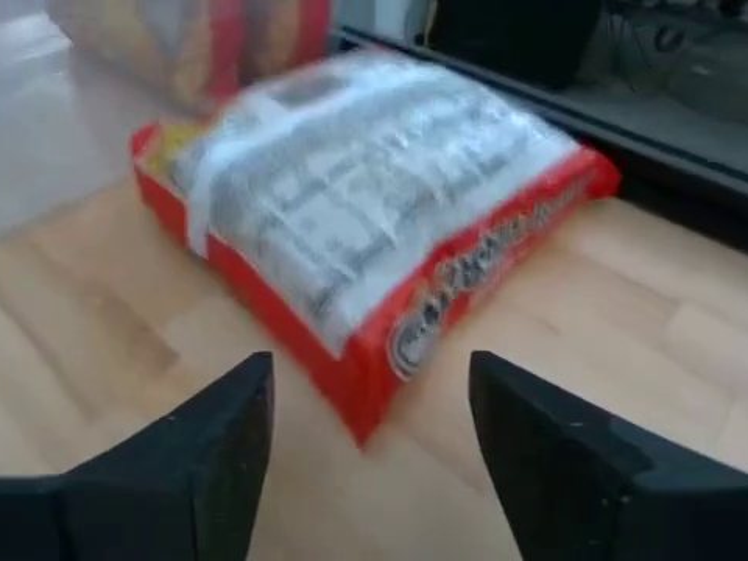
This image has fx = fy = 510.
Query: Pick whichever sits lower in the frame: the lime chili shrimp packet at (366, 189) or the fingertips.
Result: the fingertips
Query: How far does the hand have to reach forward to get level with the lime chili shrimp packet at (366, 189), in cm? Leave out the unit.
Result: 3.7
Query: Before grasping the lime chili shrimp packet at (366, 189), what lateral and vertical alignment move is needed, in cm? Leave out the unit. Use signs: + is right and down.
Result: (-0.1, -3.2)
